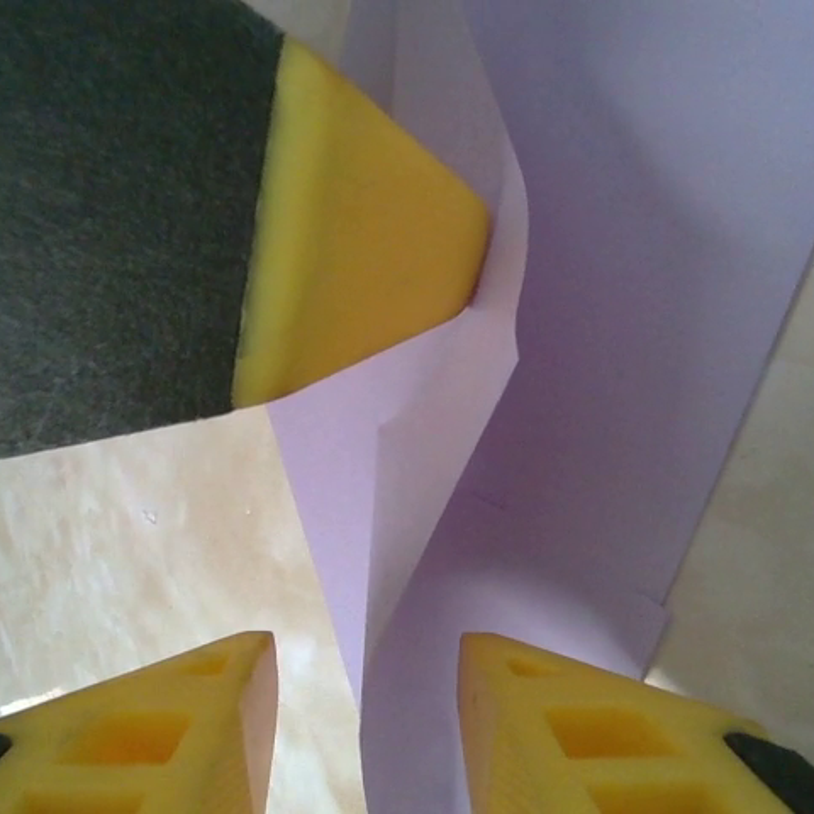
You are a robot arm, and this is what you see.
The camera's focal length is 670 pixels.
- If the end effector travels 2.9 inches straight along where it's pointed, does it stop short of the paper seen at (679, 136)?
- no
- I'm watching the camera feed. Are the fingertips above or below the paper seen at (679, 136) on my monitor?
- The fingertips appear below the paper seen at (679, 136) in the camera image.
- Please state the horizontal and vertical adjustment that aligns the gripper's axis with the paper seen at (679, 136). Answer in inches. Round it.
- Shift 2 inches to the right and 3 inches up.
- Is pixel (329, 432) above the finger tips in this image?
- Yes.
